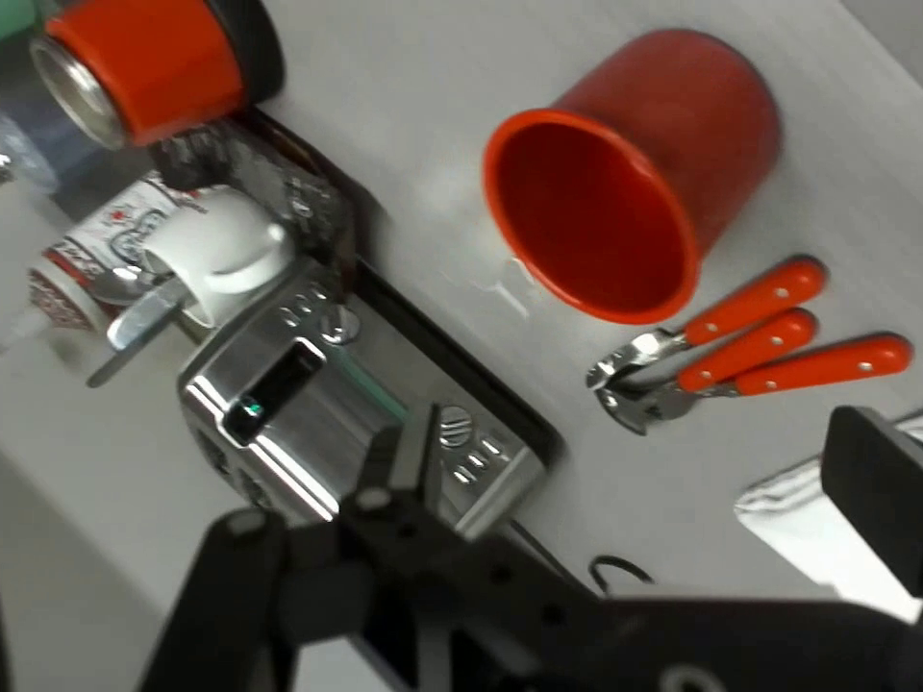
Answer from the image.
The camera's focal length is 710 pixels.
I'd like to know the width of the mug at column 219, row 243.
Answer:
It's about 8.7 cm across.
